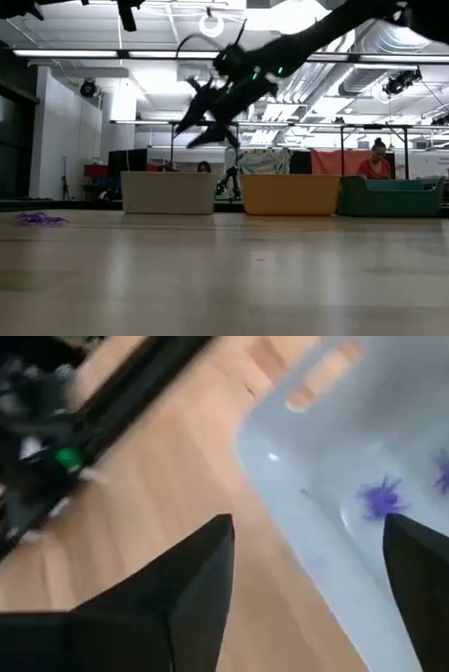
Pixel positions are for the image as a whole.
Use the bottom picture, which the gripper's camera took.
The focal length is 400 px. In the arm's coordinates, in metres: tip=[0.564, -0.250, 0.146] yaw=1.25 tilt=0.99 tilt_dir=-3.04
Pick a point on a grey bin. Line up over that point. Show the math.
Grey bin: pixel (282, 451)
Going straight down, the gripper lands at: (435, 602)
Offset right in the picture ≈ -0.063 m
Offset up in the picture ≈ 0.087 m
Picture right, in the arm's axes = (cos(yaw), sin(yaw)) = (cos(1.25), sin(1.25)) = (0.315, 0.949)
Picture up, in the arm's axes = (-sin(yaw), cos(yaw)) = (-0.949, 0.315)
Move = offset right · picture right + offset up · picture up = -0.063 · (0.315, 0.949) + 0.087 · (-0.949, 0.315) = (-0.102, -0.032) m
Goal = tip + move = (0.564, -0.250) + (-0.102, -0.032) = (0.462, -0.282) m
Length of the move = √((-0.102)² + (-0.032)²) = 0.107 m
Lined up already (within 0.02 m)? 0.107 ≥ 0.02, so no
